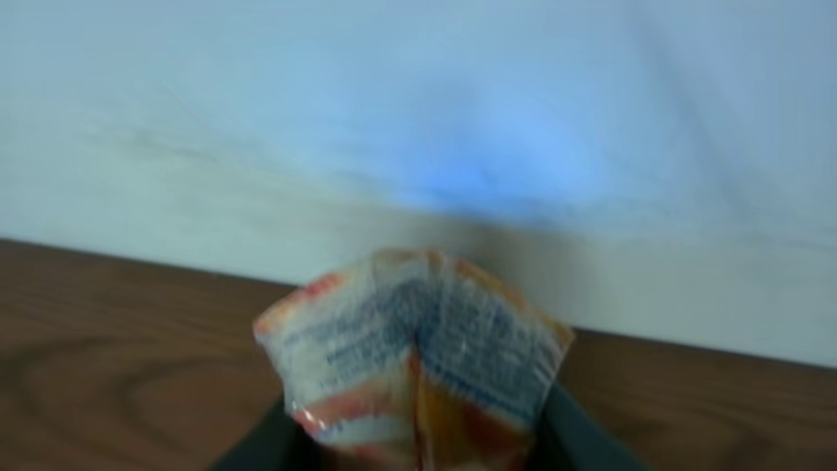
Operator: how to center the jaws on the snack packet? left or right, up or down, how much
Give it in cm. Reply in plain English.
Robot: 0.1 centimeters to the right and 2.7 centimeters up in the gripper's own frame.
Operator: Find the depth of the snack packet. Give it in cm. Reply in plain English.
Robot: Roughly 6.6 centimeters from the viewpoint.
